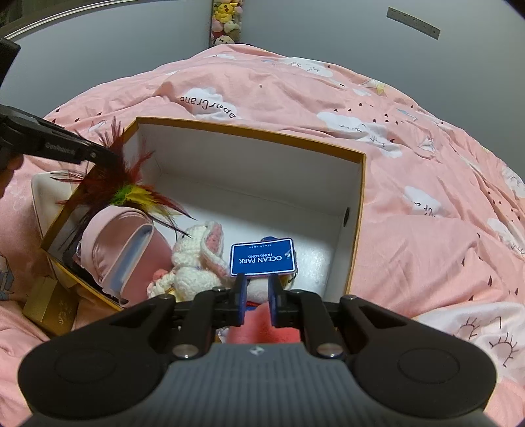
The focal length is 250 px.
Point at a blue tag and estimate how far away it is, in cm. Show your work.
Position in the image: (262, 257)
Edge pixels: (229, 259), (295, 254)
Size in the image = sqrt((295 - 229)^2 + (259 - 254)^2) = 66 px
Actual size ≈ 6.0 cm
Depth = focal length * actual size / size in the image = 250 * 6.0 / 66 = 22.7 cm
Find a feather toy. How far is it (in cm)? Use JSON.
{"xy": [126, 194], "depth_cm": 23.6}
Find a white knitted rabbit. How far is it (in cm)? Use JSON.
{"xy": [197, 263], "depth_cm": 20.9}
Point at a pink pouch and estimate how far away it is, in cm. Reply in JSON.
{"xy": [121, 250], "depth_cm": 19.1}
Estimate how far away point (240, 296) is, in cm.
9.8
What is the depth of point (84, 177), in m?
0.228
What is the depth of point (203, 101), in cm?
49.2
